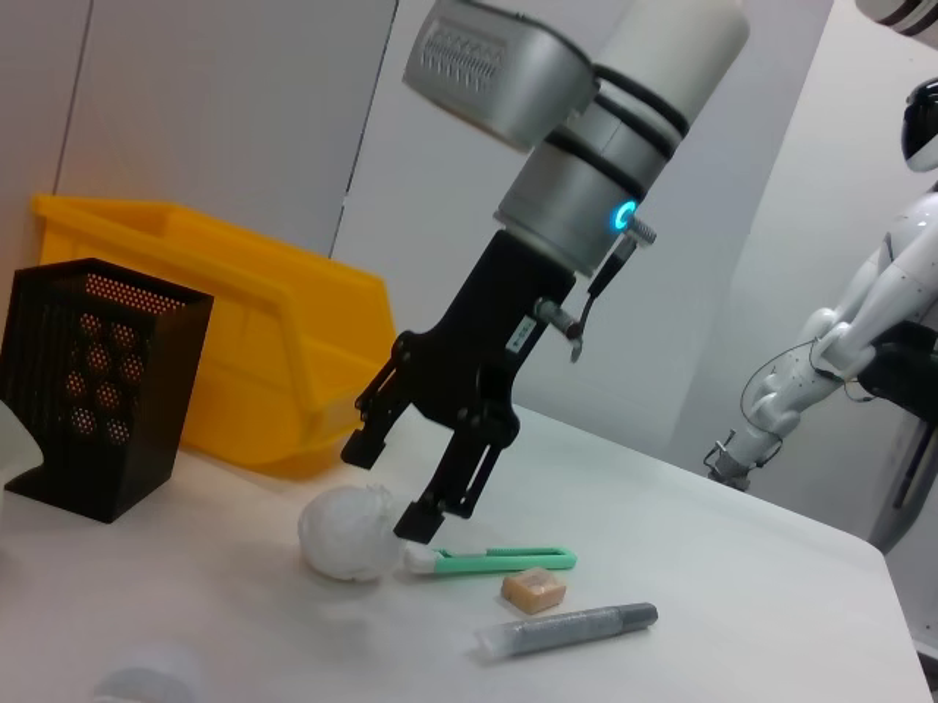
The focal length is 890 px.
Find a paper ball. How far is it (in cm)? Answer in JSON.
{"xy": [351, 530], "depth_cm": 43.4}
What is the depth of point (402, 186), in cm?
93.1
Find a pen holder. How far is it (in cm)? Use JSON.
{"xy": [95, 388], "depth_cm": 42.5}
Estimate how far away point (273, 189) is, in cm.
81.0
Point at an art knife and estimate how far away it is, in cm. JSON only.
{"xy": [493, 558], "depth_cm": 50.8}
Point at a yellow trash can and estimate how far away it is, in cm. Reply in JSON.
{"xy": [222, 352], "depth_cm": 53.3}
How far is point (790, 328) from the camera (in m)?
2.551
